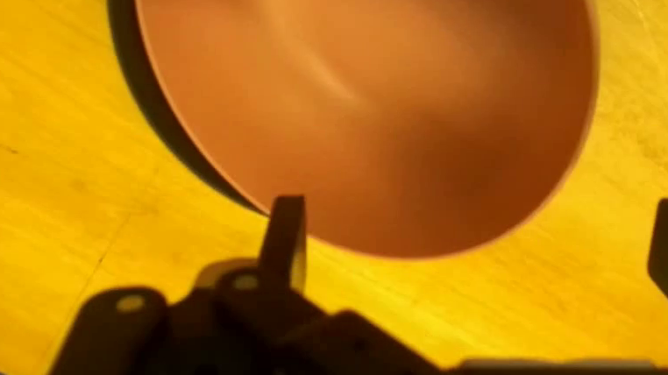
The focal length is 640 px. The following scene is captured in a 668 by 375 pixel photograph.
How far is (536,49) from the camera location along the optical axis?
0.873 ft

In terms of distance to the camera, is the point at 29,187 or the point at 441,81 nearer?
the point at 441,81

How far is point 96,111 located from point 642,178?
28.3 cm

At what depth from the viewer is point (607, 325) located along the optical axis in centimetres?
37.3

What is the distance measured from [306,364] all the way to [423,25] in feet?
0.730

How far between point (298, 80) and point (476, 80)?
0.272 ft

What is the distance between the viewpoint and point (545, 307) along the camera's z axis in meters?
0.372

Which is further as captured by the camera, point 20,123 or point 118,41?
point 20,123

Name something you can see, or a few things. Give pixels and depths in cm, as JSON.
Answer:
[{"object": "pink bowl", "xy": [364, 34], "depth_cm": 29.3}, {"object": "black bowl", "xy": [131, 41], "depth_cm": 25.9}]

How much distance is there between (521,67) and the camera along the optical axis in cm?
27.5

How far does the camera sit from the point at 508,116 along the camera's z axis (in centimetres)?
28.1

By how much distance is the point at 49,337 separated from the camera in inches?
17.25

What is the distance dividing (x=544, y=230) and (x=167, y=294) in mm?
228

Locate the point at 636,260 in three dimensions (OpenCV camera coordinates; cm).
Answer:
(16.4, 4.0, 34.6)

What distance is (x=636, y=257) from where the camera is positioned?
0.345 metres

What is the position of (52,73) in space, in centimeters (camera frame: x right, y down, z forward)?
(-14.4, -5.9, 33.1)

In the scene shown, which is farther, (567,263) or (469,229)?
(567,263)

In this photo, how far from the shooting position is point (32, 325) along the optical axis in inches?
17.08
